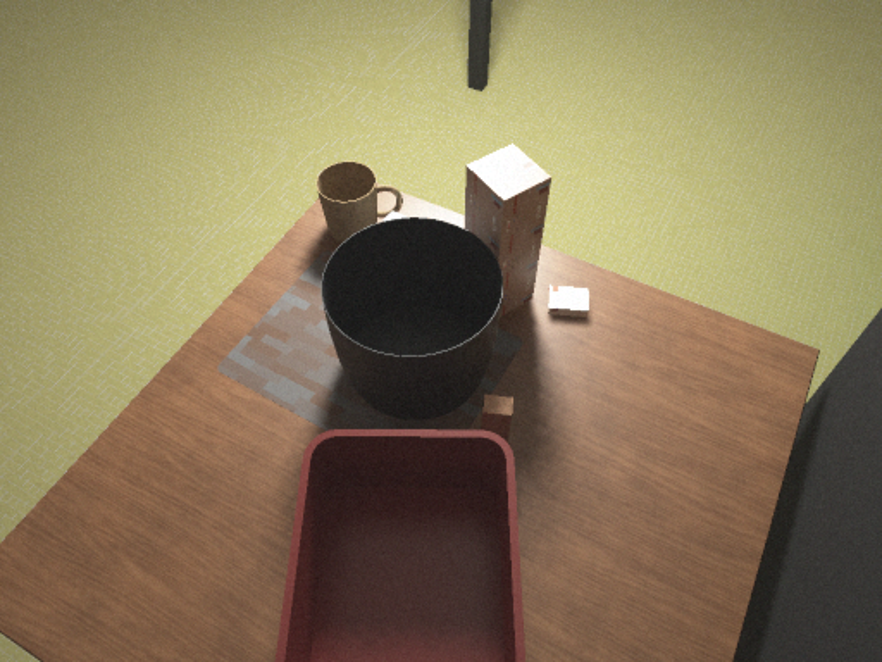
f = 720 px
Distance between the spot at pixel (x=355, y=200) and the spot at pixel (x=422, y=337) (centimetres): 22
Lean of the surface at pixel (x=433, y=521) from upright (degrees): 90
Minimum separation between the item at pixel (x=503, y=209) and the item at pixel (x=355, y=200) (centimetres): 16
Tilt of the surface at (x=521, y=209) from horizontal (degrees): 90
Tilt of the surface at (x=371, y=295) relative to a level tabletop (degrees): 82
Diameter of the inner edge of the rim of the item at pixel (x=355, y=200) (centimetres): 9
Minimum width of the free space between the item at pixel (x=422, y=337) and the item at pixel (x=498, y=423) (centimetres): 3
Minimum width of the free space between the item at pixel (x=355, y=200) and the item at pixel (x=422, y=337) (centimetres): 13
